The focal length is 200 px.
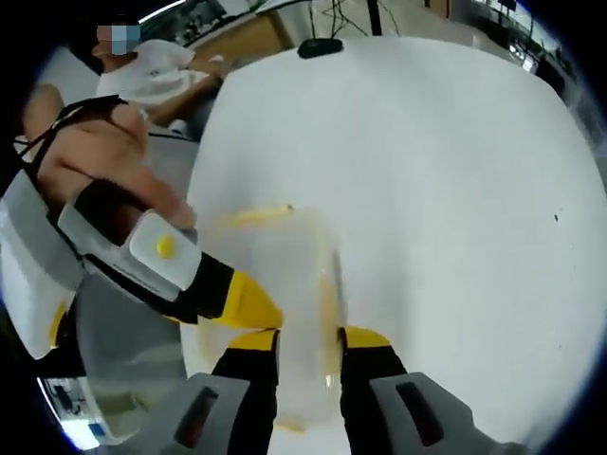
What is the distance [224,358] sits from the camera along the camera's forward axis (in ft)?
0.223

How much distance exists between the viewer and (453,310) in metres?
0.154

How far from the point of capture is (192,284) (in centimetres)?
6.8

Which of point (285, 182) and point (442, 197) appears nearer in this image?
point (442, 197)

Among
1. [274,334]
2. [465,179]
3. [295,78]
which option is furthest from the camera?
[295,78]

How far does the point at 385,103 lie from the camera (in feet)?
0.753

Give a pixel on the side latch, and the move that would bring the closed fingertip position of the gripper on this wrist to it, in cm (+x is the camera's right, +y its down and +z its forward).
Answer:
(329, 302), offset (1.2, 1.4, 6.6)

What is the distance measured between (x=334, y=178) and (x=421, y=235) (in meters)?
0.115

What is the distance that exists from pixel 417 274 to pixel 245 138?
0.992 feet

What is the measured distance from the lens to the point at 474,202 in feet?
0.555

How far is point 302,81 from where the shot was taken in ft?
0.945

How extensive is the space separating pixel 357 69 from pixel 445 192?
269mm

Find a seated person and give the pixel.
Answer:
[161,75]

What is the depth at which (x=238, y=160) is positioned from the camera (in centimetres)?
27.4

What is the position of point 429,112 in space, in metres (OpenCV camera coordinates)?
(0.175, -0.174, 0.208)

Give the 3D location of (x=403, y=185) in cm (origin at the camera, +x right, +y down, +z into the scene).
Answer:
(10.7, -5.4, 19.9)

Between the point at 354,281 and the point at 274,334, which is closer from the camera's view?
the point at 274,334

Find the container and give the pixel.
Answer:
[300, 284]

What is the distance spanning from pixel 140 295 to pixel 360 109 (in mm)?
329

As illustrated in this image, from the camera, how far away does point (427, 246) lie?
178 millimetres
